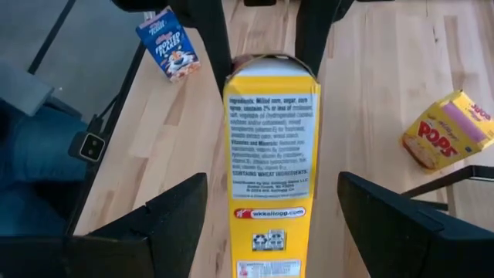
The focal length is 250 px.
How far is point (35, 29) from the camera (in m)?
1.732
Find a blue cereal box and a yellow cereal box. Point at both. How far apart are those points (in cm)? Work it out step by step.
Blue cereal box: at (162, 34), depth ~ 43.1 cm
Yellow cereal box: at (450, 133), depth ~ 31.4 cm
Difference in the image plane ~ 44.2 cm
Depth difference = 43.1 - 31.4 = 11.7 cm
Straight-line distance = sqrt(difference in the image plane**2 + depth difference**2) = sqrt(44.2**2 + 11.7**2) = 45.7 cm
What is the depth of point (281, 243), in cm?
12.9
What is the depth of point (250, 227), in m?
0.126
